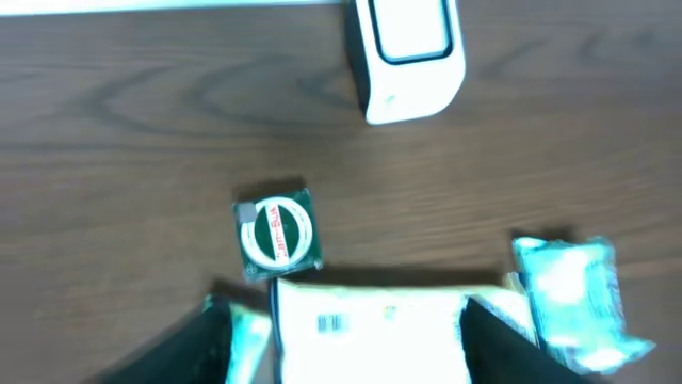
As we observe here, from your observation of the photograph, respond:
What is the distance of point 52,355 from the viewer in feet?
0.832

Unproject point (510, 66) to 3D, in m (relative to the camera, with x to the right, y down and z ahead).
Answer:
(0.190, -0.143, 0.391)

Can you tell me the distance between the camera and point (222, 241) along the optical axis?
0.964ft

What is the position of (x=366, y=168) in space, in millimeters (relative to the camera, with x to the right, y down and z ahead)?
(21, -23, 332)

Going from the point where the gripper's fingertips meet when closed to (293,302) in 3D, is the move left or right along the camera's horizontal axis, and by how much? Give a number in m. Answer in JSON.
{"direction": "left", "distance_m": 0.036}

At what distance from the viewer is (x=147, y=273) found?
27.8 centimetres

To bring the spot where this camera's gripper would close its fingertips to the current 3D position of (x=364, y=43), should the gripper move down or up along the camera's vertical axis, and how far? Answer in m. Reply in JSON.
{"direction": "up", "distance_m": 0.156}

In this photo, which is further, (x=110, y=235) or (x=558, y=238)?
(x=558, y=238)

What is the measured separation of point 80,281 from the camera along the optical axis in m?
0.269

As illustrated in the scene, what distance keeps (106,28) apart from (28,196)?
169mm

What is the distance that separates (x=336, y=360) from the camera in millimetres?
245

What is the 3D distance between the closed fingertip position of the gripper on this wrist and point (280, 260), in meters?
0.185

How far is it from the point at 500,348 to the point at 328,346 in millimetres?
201

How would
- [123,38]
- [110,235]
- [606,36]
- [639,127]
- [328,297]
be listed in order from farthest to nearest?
[606,36]
[639,127]
[123,38]
[110,235]
[328,297]

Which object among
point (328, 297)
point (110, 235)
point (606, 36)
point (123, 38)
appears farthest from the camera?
point (606, 36)

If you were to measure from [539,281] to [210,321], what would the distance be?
0.305 m

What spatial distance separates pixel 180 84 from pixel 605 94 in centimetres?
47.0

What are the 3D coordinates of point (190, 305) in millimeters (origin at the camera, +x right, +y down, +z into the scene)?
(-124, 91, 277)

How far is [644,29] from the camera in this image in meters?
0.441

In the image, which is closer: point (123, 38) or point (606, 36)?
point (123, 38)

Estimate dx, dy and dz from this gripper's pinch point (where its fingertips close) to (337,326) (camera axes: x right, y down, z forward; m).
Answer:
(-0.004, 0.064, 0.155)

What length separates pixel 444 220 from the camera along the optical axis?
331 mm

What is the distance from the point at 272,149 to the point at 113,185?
0.137 m

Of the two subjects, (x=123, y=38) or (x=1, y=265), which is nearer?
(x=1, y=265)

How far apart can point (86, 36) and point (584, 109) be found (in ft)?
1.719

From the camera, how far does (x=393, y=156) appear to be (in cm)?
34.0

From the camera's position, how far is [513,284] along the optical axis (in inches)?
12.78
